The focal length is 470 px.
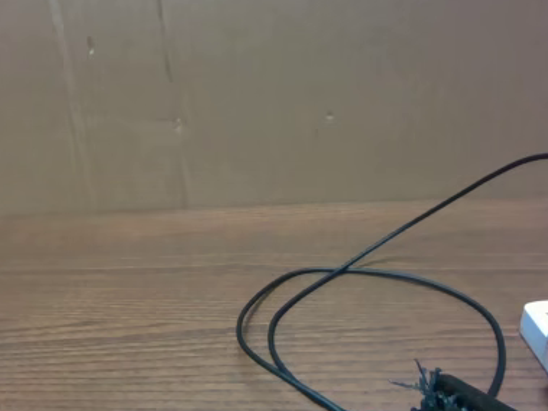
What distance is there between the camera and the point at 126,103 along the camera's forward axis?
0.592 meters

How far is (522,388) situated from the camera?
1.086 ft

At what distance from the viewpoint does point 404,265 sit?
47.9cm

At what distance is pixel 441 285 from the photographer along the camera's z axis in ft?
1.437

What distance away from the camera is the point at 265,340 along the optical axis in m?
0.385

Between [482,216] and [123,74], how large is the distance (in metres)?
0.456

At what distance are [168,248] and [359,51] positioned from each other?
313mm

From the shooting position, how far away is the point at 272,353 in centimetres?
36.7

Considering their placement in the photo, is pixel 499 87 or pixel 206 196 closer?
pixel 499 87

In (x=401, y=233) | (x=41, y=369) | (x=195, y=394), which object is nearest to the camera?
(x=195, y=394)

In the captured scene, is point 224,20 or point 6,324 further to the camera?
point 224,20

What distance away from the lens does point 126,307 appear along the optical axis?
1.434 feet

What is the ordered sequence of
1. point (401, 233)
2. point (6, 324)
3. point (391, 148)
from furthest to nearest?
point (391, 148), point (401, 233), point (6, 324)

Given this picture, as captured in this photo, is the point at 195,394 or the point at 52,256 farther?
the point at 52,256

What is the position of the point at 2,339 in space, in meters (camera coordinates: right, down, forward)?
(-0.251, 0.124, 0.396)

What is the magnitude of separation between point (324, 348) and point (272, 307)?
0.228 feet

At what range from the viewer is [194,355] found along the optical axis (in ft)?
1.217

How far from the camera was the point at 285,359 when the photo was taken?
364mm

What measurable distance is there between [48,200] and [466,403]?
2.218ft

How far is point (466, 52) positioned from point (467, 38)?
0.049 ft

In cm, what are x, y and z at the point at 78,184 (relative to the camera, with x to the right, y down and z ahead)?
(-27.9, -3.1, 63.9)

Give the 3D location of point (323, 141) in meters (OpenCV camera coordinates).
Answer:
(0.057, -0.079, 0.598)

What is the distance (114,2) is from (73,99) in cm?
13.5
